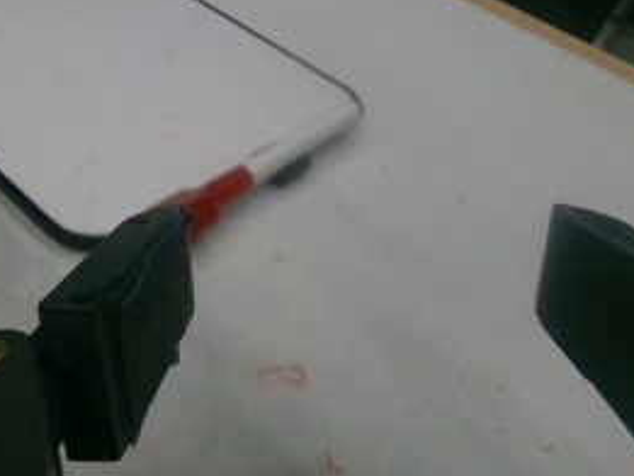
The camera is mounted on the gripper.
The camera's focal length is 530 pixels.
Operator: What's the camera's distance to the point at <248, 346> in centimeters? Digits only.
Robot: 16.0
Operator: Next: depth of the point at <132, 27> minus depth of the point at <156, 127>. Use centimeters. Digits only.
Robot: 5.2
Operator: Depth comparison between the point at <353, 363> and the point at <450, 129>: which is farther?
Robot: point at <450, 129>
